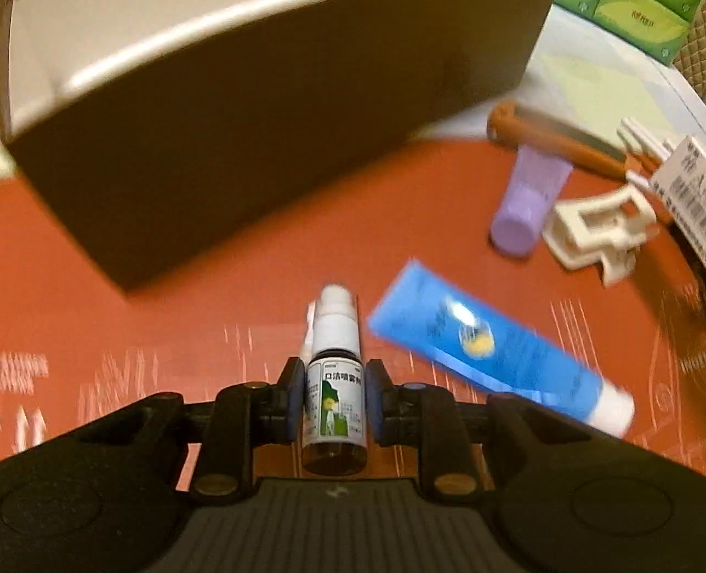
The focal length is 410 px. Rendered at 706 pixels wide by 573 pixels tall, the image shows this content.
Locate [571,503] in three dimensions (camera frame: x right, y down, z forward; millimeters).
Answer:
(35, 35, 52)

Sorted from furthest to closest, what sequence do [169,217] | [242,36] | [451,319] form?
1. [451,319]
2. [169,217]
3. [242,36]

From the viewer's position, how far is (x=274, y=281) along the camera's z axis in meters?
0.208

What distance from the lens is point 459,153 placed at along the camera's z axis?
26.0cm

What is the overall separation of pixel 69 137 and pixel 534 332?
0.217 meters

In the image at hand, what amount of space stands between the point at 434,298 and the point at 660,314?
16.4 cm

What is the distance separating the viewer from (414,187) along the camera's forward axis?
9.57 inches

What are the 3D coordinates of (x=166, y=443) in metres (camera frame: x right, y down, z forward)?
(-0.039, 0.034, 0.076)

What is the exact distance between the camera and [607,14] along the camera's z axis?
1.210ft

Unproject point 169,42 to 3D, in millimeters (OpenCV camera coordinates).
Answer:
(-165, -220, 294)

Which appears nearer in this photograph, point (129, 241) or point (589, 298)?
point (129, 241)

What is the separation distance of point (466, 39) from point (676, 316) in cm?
22.9

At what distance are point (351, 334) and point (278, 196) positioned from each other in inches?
3.88

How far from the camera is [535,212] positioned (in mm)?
207

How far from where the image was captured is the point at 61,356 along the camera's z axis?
0.177m

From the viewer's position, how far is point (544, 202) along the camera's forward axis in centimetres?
21.3

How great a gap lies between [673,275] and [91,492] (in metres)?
0.332

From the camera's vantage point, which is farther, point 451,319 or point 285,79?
point 451,319

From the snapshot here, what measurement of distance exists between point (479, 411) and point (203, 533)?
73 millimetres

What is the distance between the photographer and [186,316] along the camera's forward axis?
0.640ft

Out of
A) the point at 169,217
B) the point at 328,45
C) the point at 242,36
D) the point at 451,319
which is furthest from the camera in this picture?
the point at 451,319

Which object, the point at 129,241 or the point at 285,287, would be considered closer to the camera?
the point at 129,241

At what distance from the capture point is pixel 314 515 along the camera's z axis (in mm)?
55
